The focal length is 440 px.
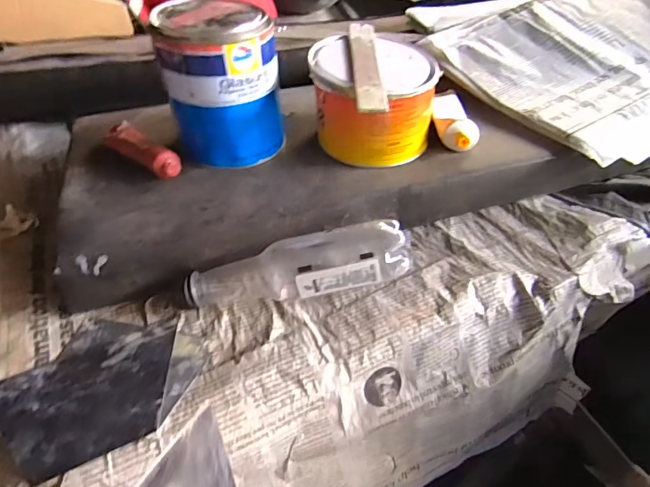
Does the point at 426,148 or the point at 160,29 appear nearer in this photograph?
the point at 160,29

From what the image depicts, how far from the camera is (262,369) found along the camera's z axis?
0.34 meters

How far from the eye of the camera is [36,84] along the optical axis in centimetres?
60.8

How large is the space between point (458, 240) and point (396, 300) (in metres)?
0.10

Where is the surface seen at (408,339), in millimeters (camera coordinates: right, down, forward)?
(71, 82, 362)

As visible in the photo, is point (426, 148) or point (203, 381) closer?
point (203, 381)

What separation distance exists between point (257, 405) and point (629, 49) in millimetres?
648

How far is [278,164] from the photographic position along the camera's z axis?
17.72 inches

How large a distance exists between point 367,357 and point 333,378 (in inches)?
1.25

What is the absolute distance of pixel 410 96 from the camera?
0.39 m

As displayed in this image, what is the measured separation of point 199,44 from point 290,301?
0.23 meters

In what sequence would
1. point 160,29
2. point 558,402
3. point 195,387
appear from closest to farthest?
1. point 195,387
2. point 160,29
3. point 558,402

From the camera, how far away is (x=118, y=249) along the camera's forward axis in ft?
1.22

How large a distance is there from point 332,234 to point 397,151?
11.4 centimetres

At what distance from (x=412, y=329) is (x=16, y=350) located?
12.60 inches

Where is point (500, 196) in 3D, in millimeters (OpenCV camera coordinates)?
(196, -52, 467)

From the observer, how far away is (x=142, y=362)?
0.36 meters

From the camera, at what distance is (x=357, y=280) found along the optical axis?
1.197ft

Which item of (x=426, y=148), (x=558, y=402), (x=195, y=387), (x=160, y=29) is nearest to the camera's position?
(x=195, y=387)

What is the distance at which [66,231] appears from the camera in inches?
15.06

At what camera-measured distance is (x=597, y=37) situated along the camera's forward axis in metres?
0.57

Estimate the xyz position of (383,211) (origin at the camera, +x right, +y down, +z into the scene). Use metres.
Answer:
(0.058, -0.031, 0.418)
